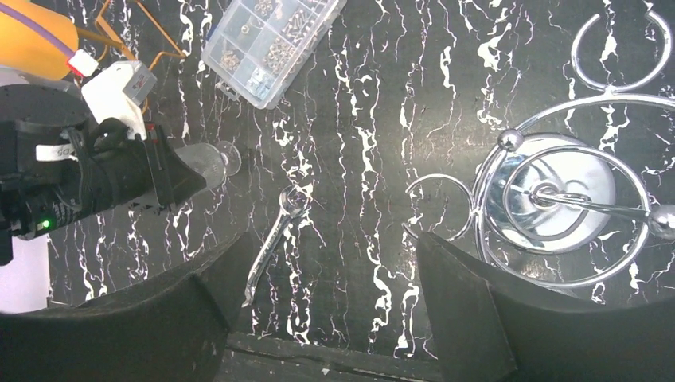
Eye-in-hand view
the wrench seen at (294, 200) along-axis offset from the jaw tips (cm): 25.0
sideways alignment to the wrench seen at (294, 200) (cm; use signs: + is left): +6.2
